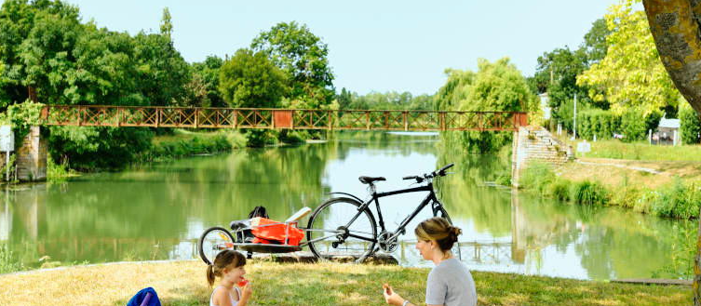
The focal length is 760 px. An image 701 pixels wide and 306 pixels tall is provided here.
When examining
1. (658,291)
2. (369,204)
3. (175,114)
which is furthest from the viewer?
(175,114)

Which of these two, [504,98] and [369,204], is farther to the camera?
[504,98]

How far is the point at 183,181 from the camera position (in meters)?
32.3

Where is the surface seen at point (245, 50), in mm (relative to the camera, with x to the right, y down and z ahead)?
(-9520, -9355, 70564)

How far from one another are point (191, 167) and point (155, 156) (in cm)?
820

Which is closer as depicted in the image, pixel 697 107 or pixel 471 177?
pixel 697 107

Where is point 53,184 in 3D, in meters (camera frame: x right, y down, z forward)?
(-12.11, 1.31, 32.28)

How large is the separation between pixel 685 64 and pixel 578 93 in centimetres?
6337

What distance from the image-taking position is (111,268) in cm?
886

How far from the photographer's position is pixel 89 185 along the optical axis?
31321 mm

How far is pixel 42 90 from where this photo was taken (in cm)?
3629

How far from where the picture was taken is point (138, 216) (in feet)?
70.1

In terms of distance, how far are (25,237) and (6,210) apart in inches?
241

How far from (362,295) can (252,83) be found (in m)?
58.6

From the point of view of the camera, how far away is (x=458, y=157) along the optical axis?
51.0m

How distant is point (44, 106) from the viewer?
34482mm

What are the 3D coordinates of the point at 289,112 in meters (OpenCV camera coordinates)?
(-2.78, -1.91, 35.76)

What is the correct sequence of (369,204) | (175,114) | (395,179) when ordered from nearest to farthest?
(369,204), (395,179), (175,114)

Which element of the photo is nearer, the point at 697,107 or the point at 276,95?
the point at 697,107

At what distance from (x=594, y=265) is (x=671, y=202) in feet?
26.4

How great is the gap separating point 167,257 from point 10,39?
26341mm

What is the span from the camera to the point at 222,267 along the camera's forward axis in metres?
4.65

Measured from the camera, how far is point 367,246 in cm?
1044
